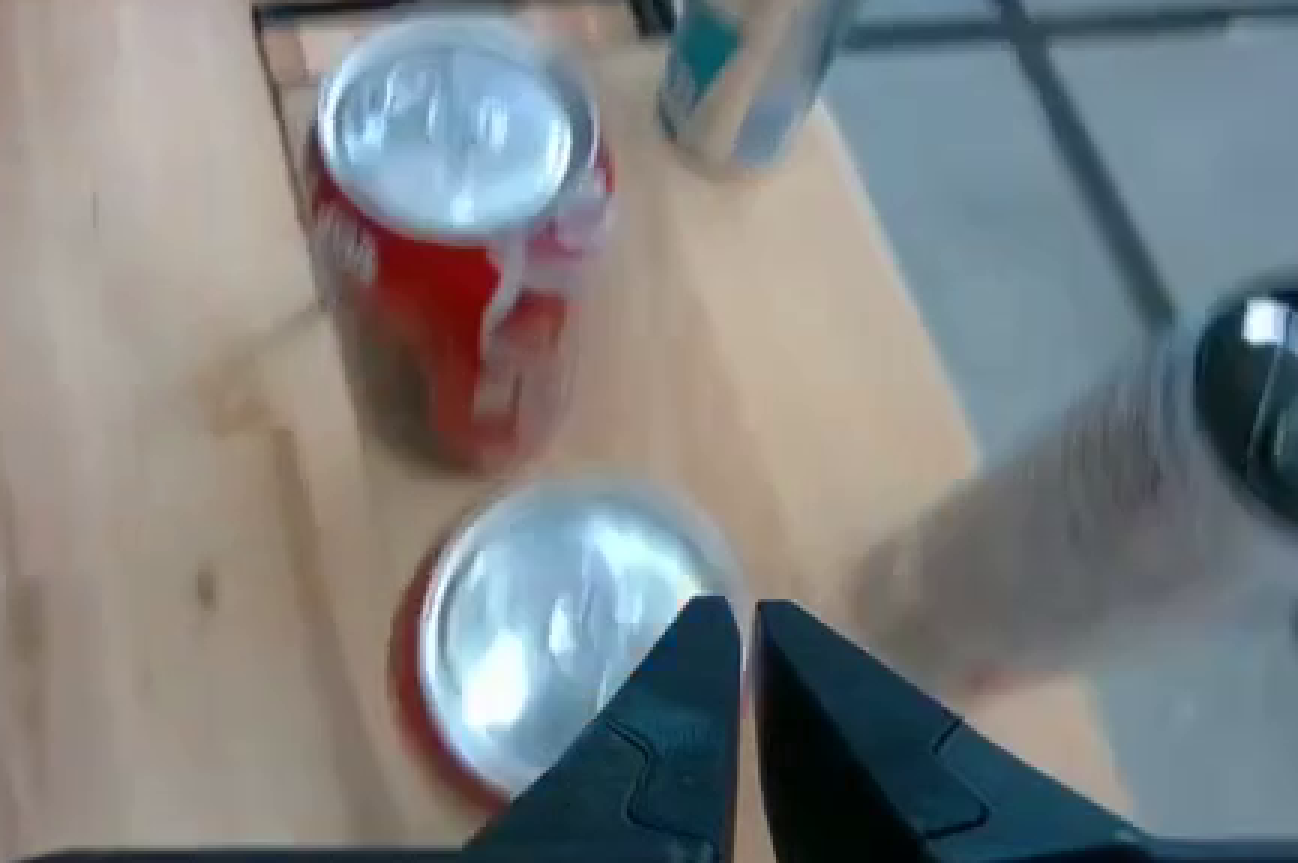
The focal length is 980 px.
[request] Ignoring the half of the frame that the silver can at (1260, 465) is missing from, which half remains to look at, left or right?
[reply] Right
[request] If a card slides sideways across the lens and the silver can at (1260, 465) is still visible after the red Coca-Cola can at (460, 187) is hidden, which side did the card come from, right or left?
[reply] Left
[request] Plotting raw top-origin pixel (x, y) centers on a standard y-up chart, which point sits nearer the chart's top, the red Coca-Cola can at (460, 187) or the silver can at (1260, 465)?
[reply] The silver can
